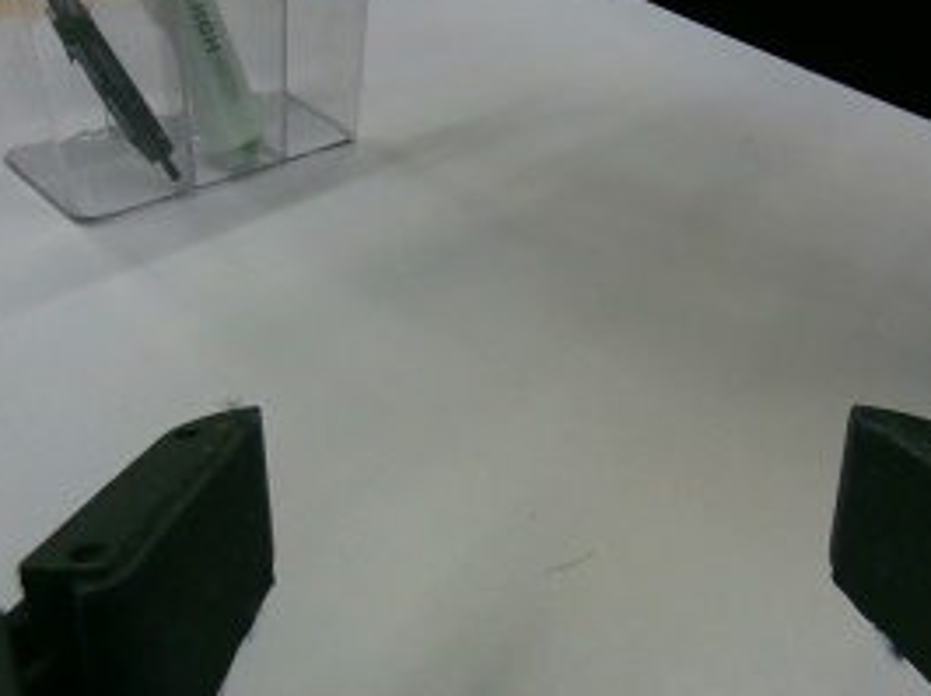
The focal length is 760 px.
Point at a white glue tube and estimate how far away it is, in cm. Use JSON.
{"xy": [229, 124], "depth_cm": 27.4}
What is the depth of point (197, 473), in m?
0.079
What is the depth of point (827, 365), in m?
0.274
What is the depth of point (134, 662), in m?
0.063
